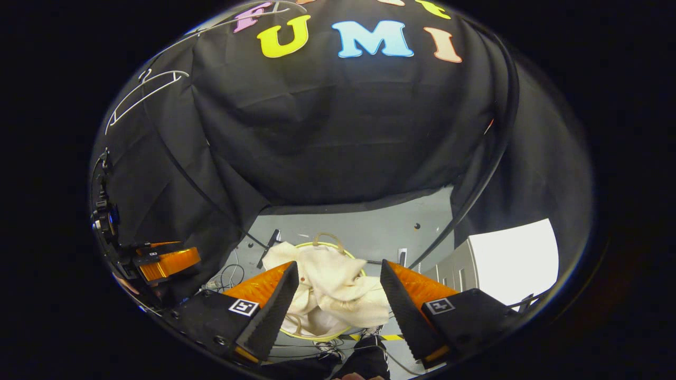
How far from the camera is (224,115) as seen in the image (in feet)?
2.267

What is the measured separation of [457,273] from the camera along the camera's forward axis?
386 mm

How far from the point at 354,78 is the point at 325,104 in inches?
7.92

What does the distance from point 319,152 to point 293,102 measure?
35.6cm

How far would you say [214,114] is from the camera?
2.159ft

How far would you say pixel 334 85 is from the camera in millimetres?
621

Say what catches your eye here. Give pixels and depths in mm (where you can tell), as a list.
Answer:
- grey floor [369, 227]: 1219 mm
- white cabinet [507, 264]
- bare white hanger [140, 95]
- hamper [317, 335]

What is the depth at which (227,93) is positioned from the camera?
598 millimetres

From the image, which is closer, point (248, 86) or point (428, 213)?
point (248, 86)

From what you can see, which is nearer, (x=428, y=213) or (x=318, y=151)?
(x=318, y=151)

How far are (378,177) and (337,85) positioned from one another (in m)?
0.698

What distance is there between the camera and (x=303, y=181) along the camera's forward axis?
112.0 cm

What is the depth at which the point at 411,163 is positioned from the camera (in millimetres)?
986

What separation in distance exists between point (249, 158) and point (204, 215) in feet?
1.963

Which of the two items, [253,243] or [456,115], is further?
[253,243]

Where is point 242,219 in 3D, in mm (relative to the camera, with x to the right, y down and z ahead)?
(-832, 253, 1261)

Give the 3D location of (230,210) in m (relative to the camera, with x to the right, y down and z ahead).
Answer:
(-0.875, 0.155, 1.143)

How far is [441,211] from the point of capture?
1.129 m
